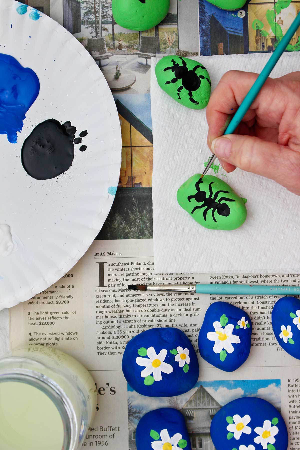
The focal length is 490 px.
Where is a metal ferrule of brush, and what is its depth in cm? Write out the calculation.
Pixel: (172, 288)
Edges: (147, 287), (195, 288)
Size in the image = √((195 − 147)² + (288 − 287)²) = 48 px
Real size ≈ 3.5 cm
Depth = focal length × real size / size in the image = 490 × 3.5 / 48 = 35.7 cm
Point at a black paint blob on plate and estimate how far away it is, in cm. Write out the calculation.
Pixel: (48, 150)
Edges: (31, 176), (68, 121)
Size in the image = √((68 − 31)² + (176 − 121)²) = 66 px
Real size ≈ 4.7 cm
Depth = focal length × real size / size in the image = 490 × 4.7 / 66 = 34.9 cm
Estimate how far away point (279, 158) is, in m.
0.309
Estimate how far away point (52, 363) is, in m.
0.342
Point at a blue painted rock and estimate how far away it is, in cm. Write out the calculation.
Pixel: (160, 362)
Edges: (123, 359), (198, 367)
Size in the image = √((198 − 123)² + (367 − 359)²) = 75 px
Real size ≈ 5.3 cm
Depth = focal length × real size / size in the image = 490 × 5.3 / 75 = 34.6 cm
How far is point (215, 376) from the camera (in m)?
0.362
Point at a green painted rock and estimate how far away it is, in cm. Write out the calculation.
Pixel: (212, 203)
Edges: (181, 186), (244, 220)
Size in the image = √((244 − 181)² + (220 − 186)²) = 72 px
Real size ≈ 5.0 cm
Depth = focal length × real size / size in the image = 490 × 5.0 / 72 = 34.0 cm
